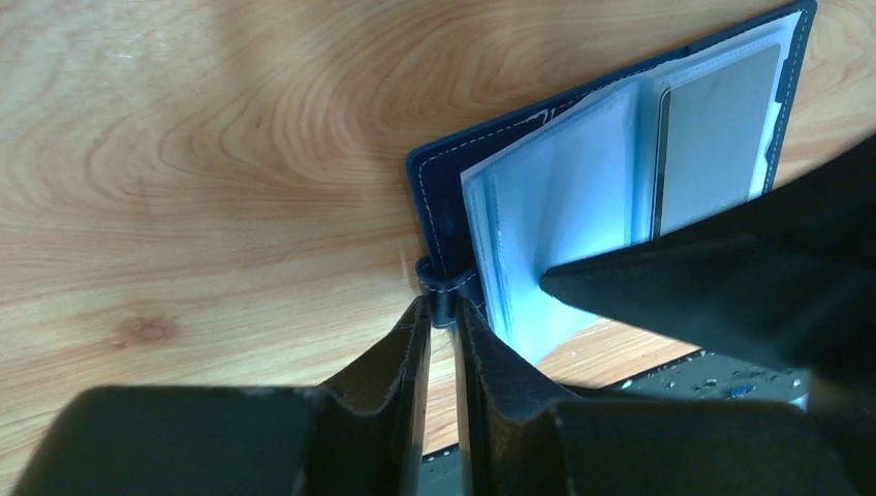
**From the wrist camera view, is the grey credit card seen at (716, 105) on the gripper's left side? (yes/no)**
No.

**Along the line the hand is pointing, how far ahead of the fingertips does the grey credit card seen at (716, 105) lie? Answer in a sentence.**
Looking down the gripper's axis, the fingertips are behind the grey credit card seen at (716, 105) by 2.3in.

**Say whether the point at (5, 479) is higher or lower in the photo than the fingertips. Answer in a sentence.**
In the photo, the point at (5, 479) appears lower than the fingertips.

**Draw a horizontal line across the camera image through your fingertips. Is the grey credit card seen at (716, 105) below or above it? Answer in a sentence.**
The grey credit card seen at (716, 105) appears above the fingertips in the camera image.

